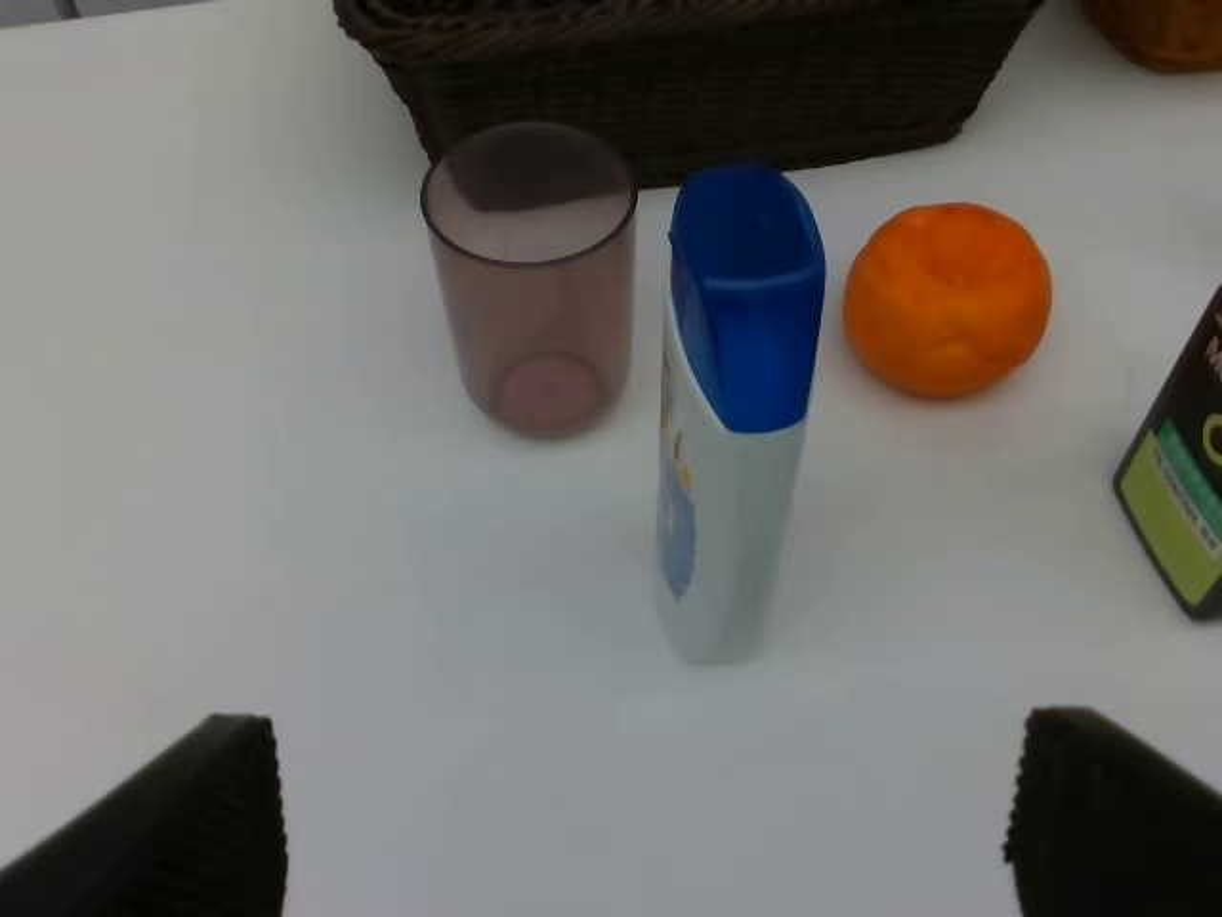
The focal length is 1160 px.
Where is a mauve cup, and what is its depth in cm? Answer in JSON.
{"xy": [531, 276], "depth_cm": 35.6}
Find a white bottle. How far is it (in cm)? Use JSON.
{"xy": [736, 411], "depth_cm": 27.1}
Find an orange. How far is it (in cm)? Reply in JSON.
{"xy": [949, 298], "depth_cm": 41.0}
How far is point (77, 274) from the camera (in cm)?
48.8
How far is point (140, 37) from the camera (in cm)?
58.2
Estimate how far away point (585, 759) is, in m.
0.366
